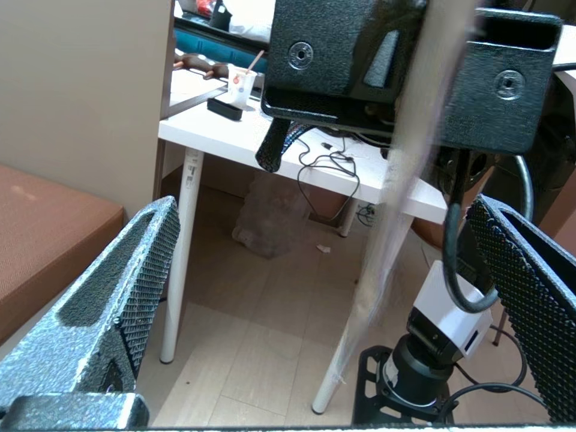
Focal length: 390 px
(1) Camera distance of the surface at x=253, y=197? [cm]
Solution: 175.1 centimeters
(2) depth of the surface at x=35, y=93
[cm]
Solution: 80.6 centimeters
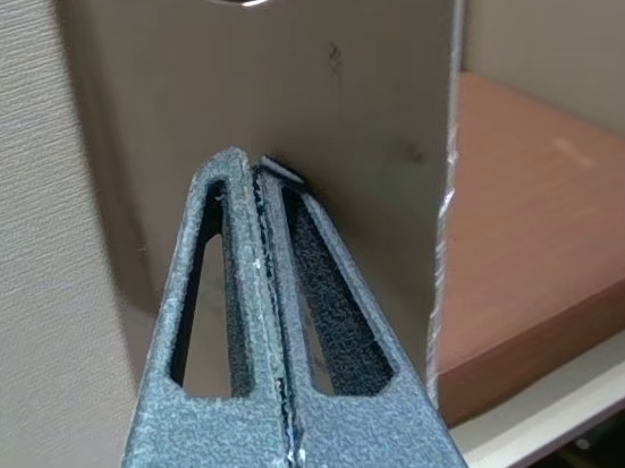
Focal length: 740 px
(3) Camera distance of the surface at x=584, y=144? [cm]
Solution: 95.2 centimeters
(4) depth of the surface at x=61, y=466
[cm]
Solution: 25.0 centimeters
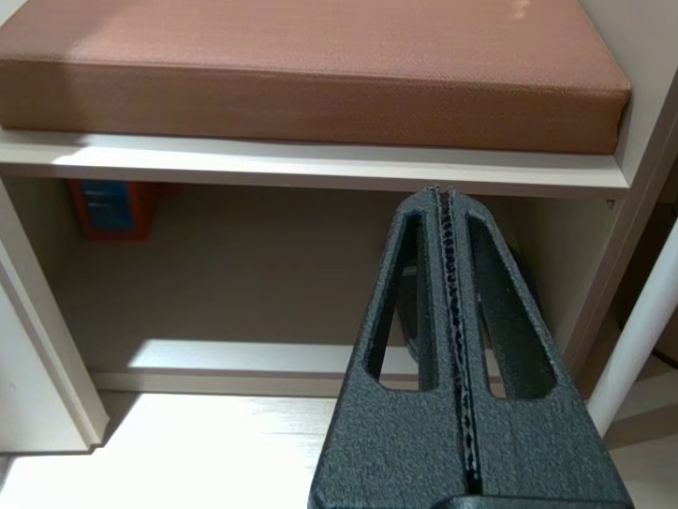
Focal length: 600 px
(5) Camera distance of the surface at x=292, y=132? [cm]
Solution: 66.5 centimeters
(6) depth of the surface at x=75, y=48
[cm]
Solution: 63.2 centimeters
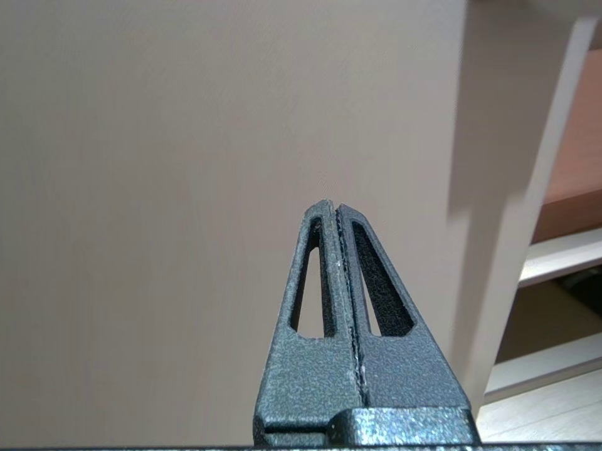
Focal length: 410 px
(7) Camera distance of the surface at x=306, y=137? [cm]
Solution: 27.4 centimeters
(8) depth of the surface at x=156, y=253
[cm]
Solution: 29.5 centimeters
